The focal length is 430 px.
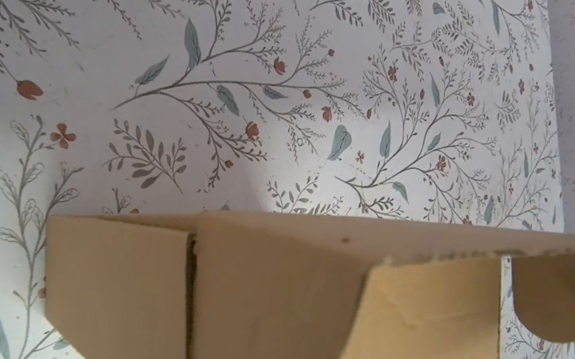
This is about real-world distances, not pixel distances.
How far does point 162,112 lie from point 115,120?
0.099 ft

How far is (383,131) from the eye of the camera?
39.7 cm

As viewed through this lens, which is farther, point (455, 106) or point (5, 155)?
point (455, 106)

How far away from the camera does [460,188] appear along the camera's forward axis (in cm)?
47.8

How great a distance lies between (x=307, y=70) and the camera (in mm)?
341

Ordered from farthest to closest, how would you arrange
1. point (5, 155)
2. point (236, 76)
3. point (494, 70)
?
1. point (494, 70)
2. point (236, 76)
3. point (5, 155)

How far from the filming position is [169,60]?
0.867ft

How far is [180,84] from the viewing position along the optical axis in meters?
0.27

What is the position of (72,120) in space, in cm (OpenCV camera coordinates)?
(-11.8, -3.0, 22.2)

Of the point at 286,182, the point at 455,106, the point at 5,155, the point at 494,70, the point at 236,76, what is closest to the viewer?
the point at 5,155

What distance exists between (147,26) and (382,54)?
0.22 metres

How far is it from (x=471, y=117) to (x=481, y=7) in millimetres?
119

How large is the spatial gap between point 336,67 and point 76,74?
206mm

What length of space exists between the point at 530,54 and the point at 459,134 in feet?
0.67

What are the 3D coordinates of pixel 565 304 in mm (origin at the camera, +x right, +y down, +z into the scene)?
(102, 45, 171)

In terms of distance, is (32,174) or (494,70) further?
(494,70)

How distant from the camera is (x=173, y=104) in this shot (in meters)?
0.26

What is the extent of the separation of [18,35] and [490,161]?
48.1cm

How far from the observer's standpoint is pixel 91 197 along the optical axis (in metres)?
0.23

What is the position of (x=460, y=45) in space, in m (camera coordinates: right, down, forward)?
(0.176, -0.128, 0.493)

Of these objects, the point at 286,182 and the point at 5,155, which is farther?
the point at 286,182

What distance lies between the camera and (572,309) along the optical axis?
169 mm

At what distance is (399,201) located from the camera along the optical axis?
407 millimetres
